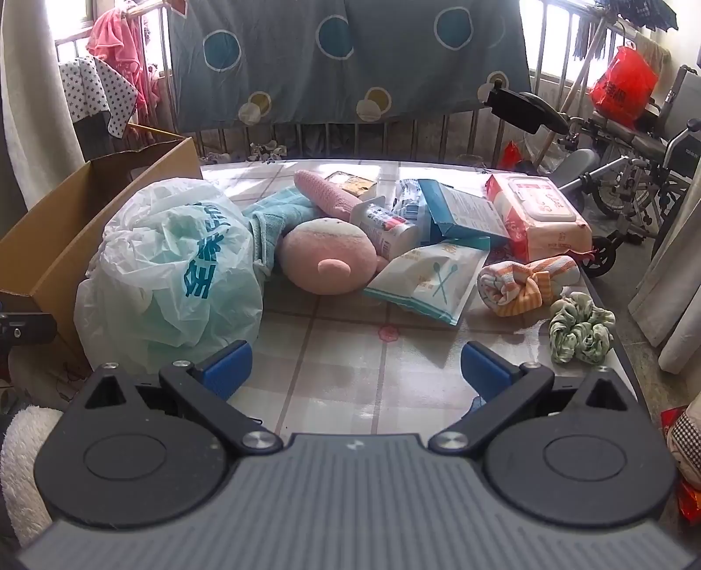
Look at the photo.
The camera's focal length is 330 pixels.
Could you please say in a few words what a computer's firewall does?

Filters network traffic

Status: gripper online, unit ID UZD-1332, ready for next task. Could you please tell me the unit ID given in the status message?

The unit ID is UZD-1332.

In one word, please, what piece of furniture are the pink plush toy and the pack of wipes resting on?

Table

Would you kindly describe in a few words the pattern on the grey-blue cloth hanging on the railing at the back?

Blue and yellowish circles

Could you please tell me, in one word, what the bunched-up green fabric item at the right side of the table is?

Scrunchie

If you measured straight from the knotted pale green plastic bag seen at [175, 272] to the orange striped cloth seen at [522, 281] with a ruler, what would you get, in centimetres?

approximately 32.1 centimeters

